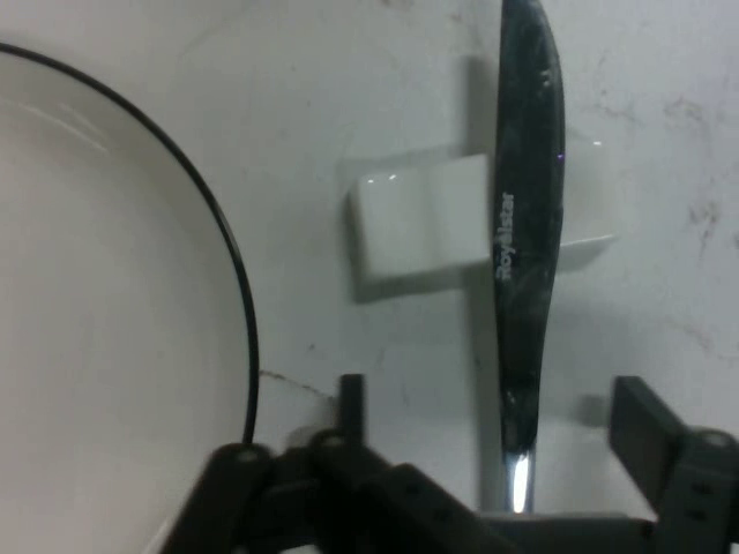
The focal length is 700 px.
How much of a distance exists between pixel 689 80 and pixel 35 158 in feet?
0.646

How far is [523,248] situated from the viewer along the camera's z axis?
0.628 feet

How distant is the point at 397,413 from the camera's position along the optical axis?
205 mm

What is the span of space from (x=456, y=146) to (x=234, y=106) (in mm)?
68

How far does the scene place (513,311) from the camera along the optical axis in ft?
0.642

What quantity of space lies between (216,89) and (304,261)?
59 millimetres

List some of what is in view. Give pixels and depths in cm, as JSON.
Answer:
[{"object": "knife", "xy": [524, 264], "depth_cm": 19.2}]

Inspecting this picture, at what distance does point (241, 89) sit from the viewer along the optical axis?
0.699 ft

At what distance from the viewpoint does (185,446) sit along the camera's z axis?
7.90 inches

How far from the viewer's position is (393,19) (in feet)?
0.705

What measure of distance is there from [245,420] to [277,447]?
13 mm

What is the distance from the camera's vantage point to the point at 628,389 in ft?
0.537

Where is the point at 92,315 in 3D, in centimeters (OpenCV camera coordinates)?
(-8.1, 1.1, 20.5)

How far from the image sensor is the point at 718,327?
0.678 ft

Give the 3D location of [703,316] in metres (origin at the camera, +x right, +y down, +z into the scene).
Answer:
(0.098, 0.012, 0.207)
